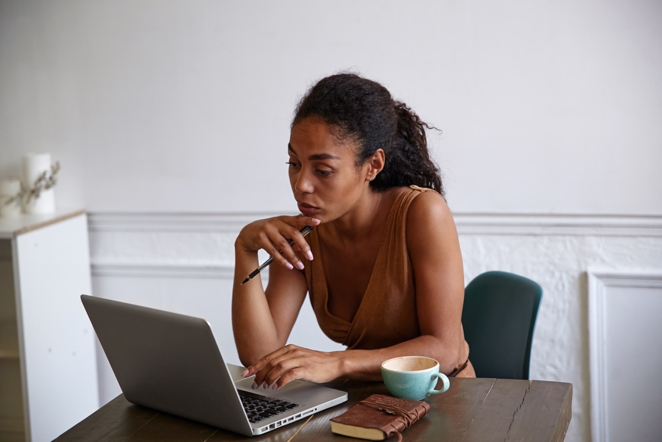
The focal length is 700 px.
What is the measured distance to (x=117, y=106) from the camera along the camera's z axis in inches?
113

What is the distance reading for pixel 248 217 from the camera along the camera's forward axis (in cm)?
280

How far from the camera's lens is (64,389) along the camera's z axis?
108 inches

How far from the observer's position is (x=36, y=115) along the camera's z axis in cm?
295

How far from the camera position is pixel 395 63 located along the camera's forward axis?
102 inches

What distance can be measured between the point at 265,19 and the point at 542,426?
78.4 inches

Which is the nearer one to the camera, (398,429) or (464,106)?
(398,429)

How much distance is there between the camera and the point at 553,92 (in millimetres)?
2461

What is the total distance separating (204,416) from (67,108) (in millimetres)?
2089

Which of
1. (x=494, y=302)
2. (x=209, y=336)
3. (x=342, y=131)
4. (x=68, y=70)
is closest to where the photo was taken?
(x=209, y=336)

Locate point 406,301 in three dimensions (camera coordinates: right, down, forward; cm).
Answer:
(18, 19, 165)

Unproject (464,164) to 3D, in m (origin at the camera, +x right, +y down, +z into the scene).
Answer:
(0.49, -0.21, 2.56)

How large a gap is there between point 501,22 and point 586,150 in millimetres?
540

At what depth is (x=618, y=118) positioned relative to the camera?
95.1 inches

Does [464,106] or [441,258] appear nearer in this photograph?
[441,258]

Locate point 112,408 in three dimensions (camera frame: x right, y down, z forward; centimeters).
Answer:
(-42, 36, 134)

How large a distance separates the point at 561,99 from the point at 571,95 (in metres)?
0.04

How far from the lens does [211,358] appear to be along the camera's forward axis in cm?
113

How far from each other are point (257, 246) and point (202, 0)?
4.92 ft

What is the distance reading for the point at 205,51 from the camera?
2760mm

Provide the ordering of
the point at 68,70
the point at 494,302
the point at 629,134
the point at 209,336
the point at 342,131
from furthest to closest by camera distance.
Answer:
the point at 68,70 → the point at 629,134 → the point at 494,302 → the point at 342,131 → the point at 209,336

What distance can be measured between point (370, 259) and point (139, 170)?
147 cm
